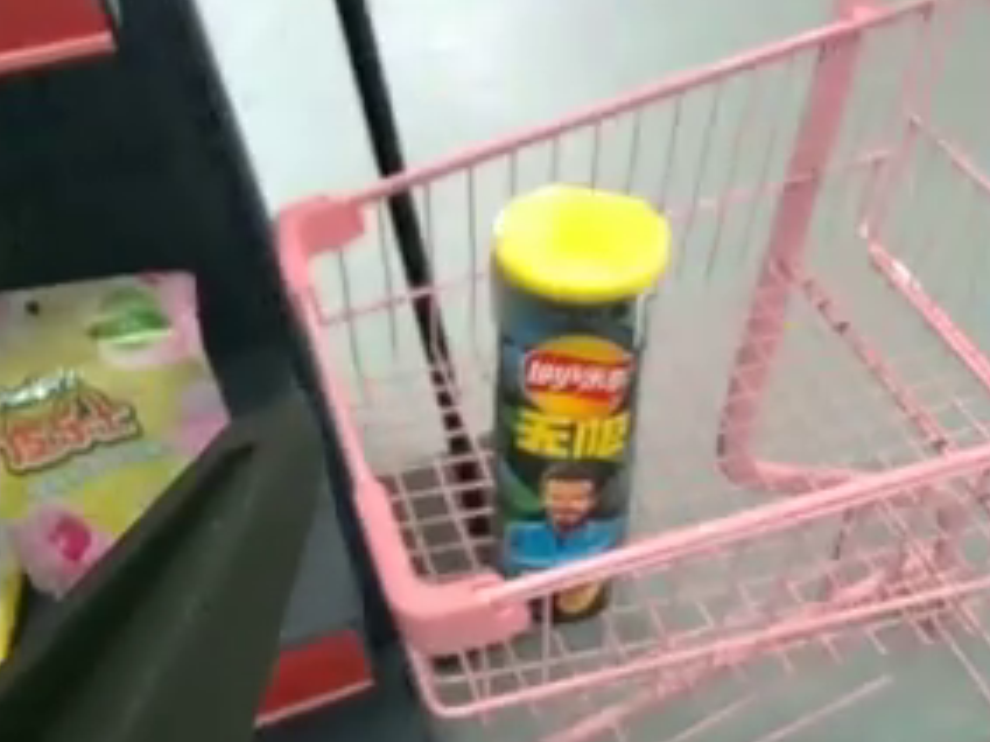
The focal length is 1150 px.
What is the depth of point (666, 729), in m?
1.220
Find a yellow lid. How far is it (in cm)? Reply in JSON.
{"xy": [582, 243], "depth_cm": 44.8}
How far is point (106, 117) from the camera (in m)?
0.730
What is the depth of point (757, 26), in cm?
221.6
